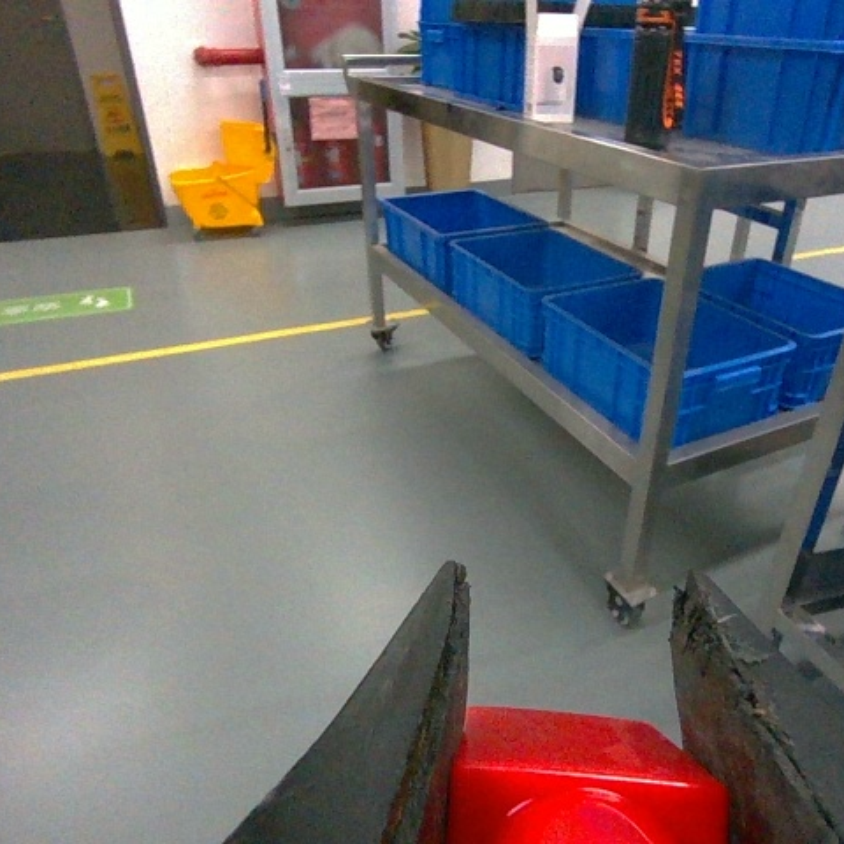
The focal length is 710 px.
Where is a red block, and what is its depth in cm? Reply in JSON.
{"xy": [584, 781], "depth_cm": 7.5}
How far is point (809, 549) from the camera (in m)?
1.06
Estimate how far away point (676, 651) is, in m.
0.10
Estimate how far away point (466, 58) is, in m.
1.77
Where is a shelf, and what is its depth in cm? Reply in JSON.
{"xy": [672, 317], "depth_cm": 108.4}
